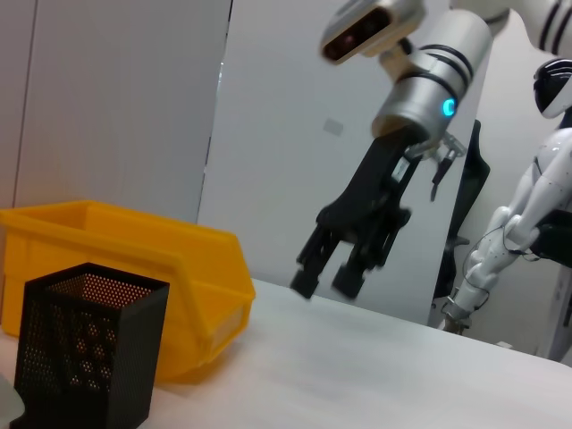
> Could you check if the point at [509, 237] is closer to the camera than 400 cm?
yes
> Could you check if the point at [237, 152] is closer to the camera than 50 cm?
no
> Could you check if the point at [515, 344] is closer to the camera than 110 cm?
no
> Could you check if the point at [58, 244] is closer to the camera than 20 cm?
no
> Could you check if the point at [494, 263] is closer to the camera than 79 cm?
no
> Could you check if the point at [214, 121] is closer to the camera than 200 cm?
yes
